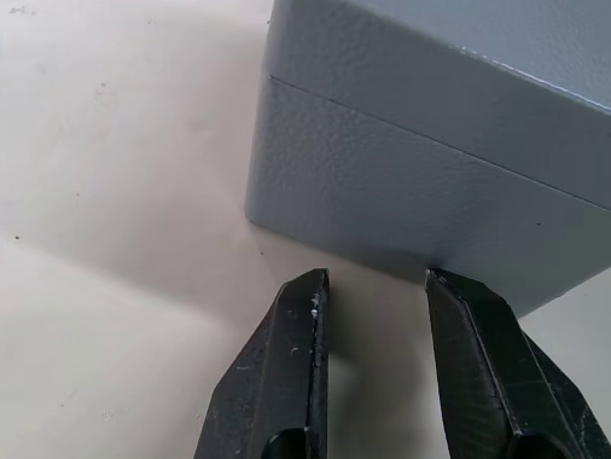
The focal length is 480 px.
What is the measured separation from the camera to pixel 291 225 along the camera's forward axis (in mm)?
101

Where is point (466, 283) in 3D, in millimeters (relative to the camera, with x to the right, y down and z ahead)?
(30, 10, 87)

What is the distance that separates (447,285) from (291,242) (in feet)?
0.119

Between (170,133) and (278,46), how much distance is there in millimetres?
61

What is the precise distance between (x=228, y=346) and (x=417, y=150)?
0.052 metres

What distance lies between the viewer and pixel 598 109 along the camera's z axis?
0.059 metres

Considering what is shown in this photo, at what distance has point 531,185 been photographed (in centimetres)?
7.0

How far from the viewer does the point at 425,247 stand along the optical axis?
90 mm

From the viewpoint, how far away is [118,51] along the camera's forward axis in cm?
13.1

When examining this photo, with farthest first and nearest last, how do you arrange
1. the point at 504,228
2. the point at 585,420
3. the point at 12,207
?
the point at 12,207 > the point at 504,228 > the point at 585,420

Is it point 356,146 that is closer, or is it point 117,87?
point 356,146

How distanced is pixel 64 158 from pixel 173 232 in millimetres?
31

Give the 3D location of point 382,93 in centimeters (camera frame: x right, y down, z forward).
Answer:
(1.1, -1.8, 6.5)

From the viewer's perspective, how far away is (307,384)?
0.204 feet

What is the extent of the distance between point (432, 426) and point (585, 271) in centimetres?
4.1

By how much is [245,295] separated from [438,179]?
0.047 metres

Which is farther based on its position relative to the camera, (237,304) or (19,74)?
(19,74)

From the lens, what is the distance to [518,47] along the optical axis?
60 millimetres

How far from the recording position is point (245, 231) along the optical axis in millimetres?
107

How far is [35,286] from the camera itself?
0.306 feet

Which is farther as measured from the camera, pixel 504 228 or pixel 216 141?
pixel 216 141

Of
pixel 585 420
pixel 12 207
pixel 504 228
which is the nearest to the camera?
pixel 585 420

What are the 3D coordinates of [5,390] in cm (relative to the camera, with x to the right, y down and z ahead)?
(-5.2, 2.8, 8.3)
